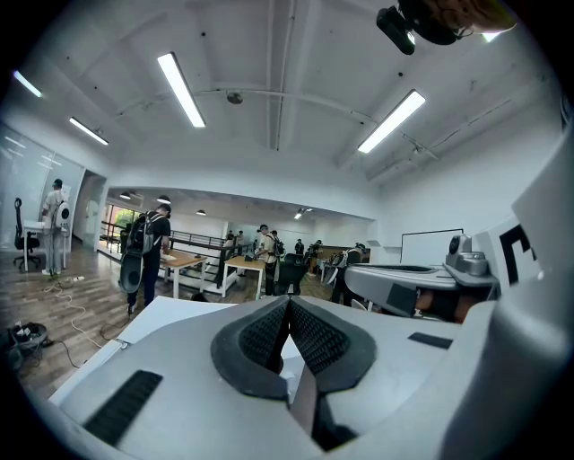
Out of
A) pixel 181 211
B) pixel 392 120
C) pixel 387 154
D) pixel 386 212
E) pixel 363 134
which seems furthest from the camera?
pixel 181 211

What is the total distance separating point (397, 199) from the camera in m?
2.497

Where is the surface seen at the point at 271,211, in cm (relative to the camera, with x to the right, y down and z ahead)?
(-55.3, -65.0, 484.3)

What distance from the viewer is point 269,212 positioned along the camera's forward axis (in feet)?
15.832

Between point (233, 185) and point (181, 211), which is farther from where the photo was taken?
point (181, 211)

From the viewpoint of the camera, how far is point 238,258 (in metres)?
3.001

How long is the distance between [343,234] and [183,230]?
590.3 cm

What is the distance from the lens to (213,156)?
8.675ft

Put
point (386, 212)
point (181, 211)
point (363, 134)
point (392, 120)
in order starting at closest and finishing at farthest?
point (392, 120) < point (363, 134) < point (386, 212) < point (181, 211)

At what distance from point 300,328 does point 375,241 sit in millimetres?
3578

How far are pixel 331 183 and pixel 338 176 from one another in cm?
29.0

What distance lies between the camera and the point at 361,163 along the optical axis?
2823 millimetres

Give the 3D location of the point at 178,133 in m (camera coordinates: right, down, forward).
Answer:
(-2.655, -2.354, 2.352)

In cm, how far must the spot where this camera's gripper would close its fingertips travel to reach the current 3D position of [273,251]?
274.9

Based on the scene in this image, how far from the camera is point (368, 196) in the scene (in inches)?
118.58

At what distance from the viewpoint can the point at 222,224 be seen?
181.27 inches

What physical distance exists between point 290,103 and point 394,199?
2.897 meters

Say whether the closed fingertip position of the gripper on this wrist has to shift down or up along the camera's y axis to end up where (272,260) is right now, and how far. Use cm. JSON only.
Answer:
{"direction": "down", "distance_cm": 59.9}

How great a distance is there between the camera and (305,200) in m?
2.827

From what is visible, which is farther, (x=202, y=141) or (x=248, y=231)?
(x=248, y=231)

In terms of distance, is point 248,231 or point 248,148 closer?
point 248,148

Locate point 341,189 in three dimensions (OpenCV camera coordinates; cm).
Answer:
(126.9, -93.8, 294.2)

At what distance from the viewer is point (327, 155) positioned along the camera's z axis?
2.881 m

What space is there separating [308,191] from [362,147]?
4.546ft

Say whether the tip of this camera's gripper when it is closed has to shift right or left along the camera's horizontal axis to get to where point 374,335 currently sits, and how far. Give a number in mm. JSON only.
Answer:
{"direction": "right", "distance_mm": 29}

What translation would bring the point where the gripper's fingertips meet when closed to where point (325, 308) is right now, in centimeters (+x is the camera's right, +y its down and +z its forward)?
(1.8, -0.1, -2.9)

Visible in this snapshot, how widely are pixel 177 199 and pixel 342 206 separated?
223.05 inches
